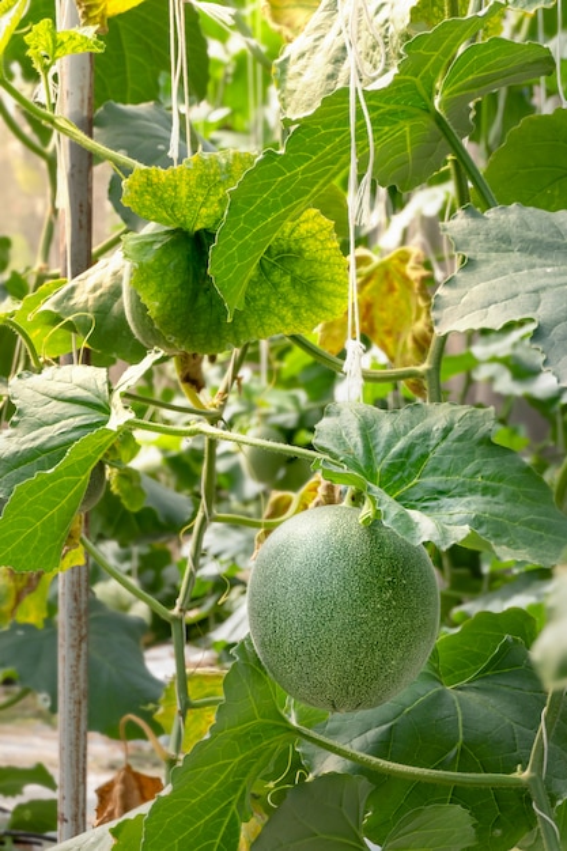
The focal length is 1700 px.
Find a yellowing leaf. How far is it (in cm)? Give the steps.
Location: (389, 309)
Edge pixels: (396, 249), (412, 390)
Span in the image = √((412 − 396)² + (390 − 249)²) = 142 px
Real span ≈ 13.1 cm
Distance = focal length × real span / span in the image = 1700 × 13.1 / 142 = 156.8 cm
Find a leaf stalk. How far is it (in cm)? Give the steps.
Location: (411, 768)
Edge pixels: (299, 736), (525, 785)
Span in the image = √((525 − 299)² + (785 − 736)²) = 231 px
Real span ≈ 14.7 cm
Distance = focal length × real span / span in the image = 1700 × 14.7 / 231 = 108.2 cm
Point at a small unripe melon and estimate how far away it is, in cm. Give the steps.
Location: (343, 609)
Edge pixels: (302, 514), (381, 702)
Span in the image = √((381 − 302)² + (702 − 514)²) = 204 px
Real span ≈ 11.7 cm
Distance = focal length × real span / span in the image = 1700 × 11.7 / 204 = 97.5 cm
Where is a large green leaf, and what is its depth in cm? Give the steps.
Location: (393, 137)
Edge pixels: (211, 252), (537, 45)
Span in the image = √((537 − 211)² + (252 − 45)²) = 386 px
Real span ≈ 24.2 cm
Distance = focal length × real span / span in the image = 1700 × 24.2 / 386 = 106.6 cm
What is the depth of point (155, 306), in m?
1.169
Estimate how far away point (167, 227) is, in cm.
118.3
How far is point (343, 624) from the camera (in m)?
0.970
